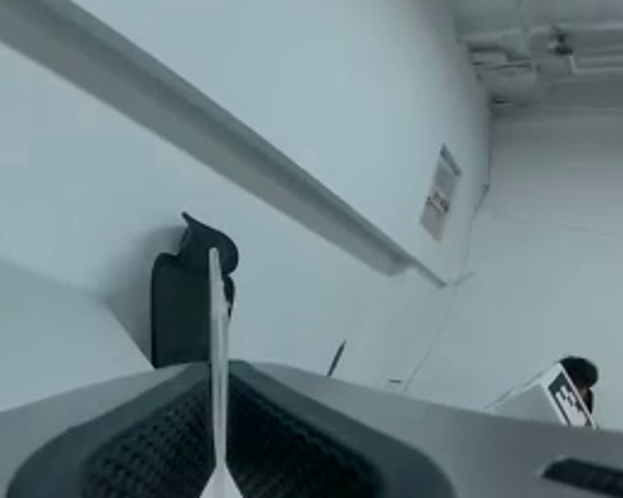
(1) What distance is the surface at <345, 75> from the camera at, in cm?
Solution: The surface at <345, 75> sits about 142.5 centimeters away.
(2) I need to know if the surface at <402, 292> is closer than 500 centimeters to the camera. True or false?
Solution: True
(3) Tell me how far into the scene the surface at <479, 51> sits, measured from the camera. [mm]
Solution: Approximately 2347 millimeters.
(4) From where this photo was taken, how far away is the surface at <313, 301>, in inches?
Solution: It's 71.2 inches away.
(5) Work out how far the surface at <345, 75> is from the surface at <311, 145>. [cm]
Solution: Roughly 36.4 centimeters in a straight line.
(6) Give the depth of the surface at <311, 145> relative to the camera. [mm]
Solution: Maybe 1351 millimeters.
